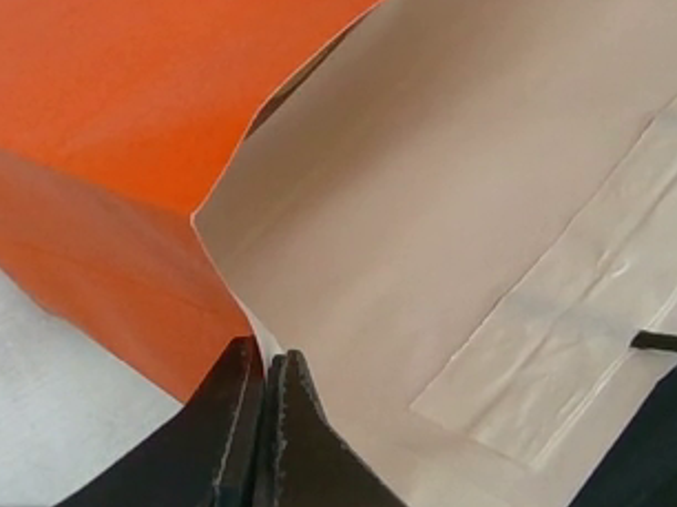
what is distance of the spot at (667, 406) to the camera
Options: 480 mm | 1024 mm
480 mm

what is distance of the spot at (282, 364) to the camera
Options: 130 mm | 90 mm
130 mm

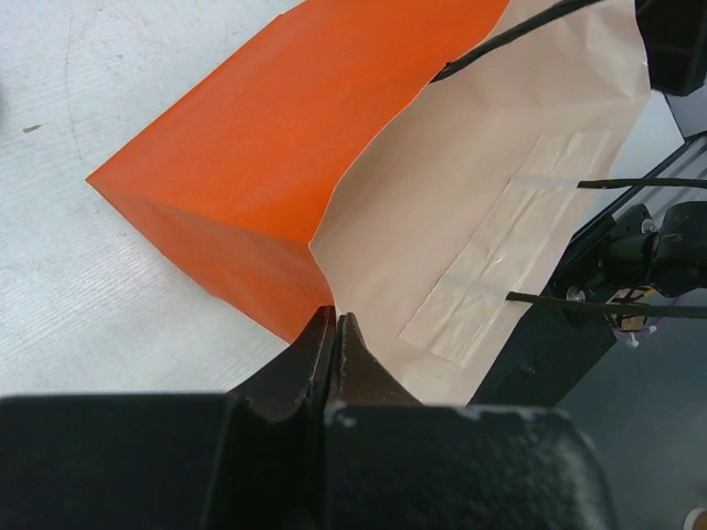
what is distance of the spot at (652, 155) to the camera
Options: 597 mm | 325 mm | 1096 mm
597 mm

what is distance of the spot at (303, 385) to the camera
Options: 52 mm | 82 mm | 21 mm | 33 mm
82 mm

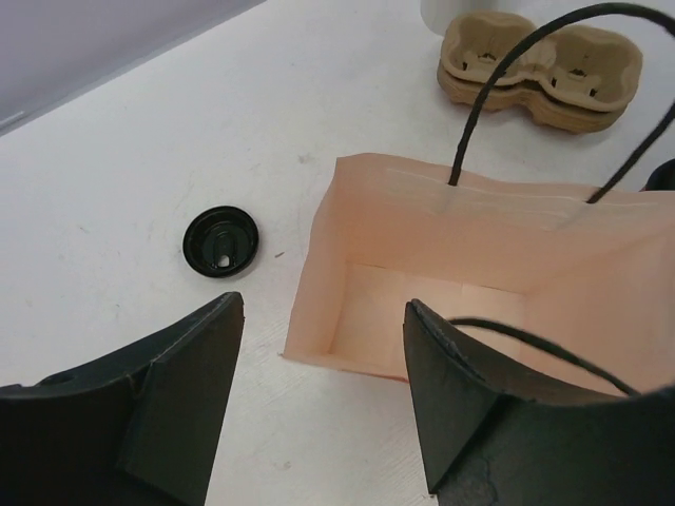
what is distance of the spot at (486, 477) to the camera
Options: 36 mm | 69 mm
69 mm

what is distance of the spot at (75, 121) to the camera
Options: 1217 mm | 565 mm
565 mm

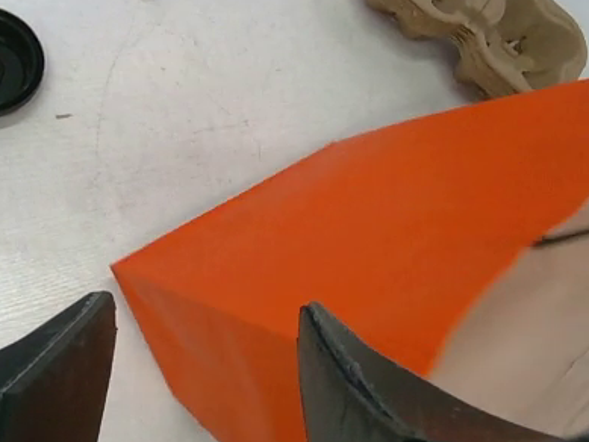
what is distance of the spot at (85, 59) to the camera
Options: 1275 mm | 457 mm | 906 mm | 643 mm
457 mm

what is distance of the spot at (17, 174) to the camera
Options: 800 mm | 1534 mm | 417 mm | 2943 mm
417 mm

